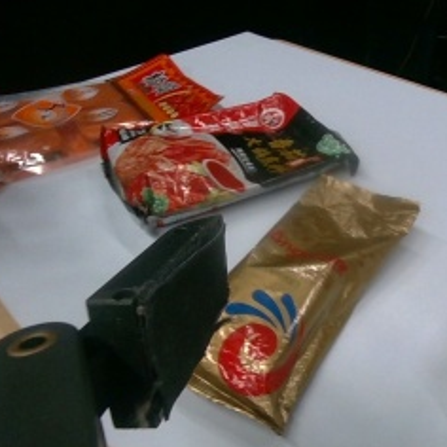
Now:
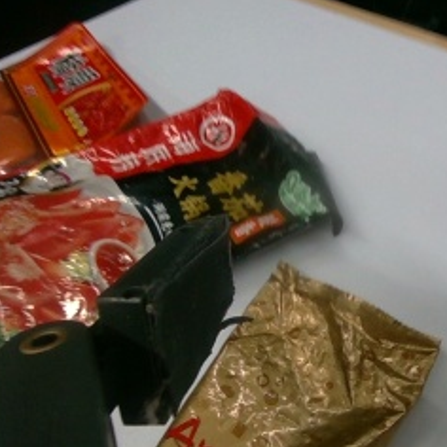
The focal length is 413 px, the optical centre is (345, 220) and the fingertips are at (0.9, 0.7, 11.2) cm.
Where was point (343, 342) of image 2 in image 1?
[361, 213]
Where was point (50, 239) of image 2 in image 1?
[178, 154]
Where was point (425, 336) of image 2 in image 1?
[411, 204]
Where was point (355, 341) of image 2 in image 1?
[369, 213]
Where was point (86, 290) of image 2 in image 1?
[204, 180]
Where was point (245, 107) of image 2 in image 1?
[292, 102]
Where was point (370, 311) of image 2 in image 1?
[378, 198]
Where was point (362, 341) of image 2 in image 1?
[373, 213]
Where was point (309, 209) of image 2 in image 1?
[339, 151]
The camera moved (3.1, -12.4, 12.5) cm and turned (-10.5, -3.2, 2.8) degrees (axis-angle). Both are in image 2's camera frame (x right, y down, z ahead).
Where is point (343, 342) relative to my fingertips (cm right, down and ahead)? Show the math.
In image 1: (361, 213)
Lens distortion: small
Without the rotation = (361, 213) rotated by (10.5, 3.2, -2.8) degrees = (383, 135)
Parallax in y = 135 - 342 = -207 px
Pixels from centre = 135 - 220 = -85 px
Depth = (focal length * move down - pixels from centre * move ahead) / parallax = (413 * (-12.4) - (-85) * 12.5) / (-207) = (-5121.2 - (-1062.5)) / (-207) = -4058.7 / (-207) = 19.6 cm
Right of the camera = (x - centre x) * depth / focal length = (343 - 345) * 19.6 / 413 = -0.1 cm
Down from the camera = (y - centre y) * depth / focal length = (342 - 220) * 19.6 / 413 = 5.8 cm
Offset = (right, down, depth) - fingertips = (-0.1, 5.8, 19.6) - (0.9, 0.7, 11.2) = (-1.0, 5.1, 8.4) cm
Between the fingers? no
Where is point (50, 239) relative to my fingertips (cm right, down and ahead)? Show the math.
In image 1: (178, 154)
Lens distortion: small
Without the rotation = (178, 154) rotated by (10.5, 3.2, -2.8) degrees = (192, 84)
Parallax in y = 84 - 239 = -155 px
Pixels from centre = 84 - 220 = -136 px
Depth = (focal length * move down - pixels from centre * move ahead) / parallax = (413 * (-12.4) - (-136) * 12.5) / (-155) = (-5121.2 - (-1700)) / (-155) = -3421.2 / (-155) = 22.1 cm
Right of the camera ~ -16.0 cm
Down from the camera ~ 1.0 cm
Offset = (right, down, depth) - fingertips = (-16.0, 1.0, 22.1) - (0.9, 0.7, 11.2) = (-16.9, 0.3, 10.9) cm
Between the fingers? no
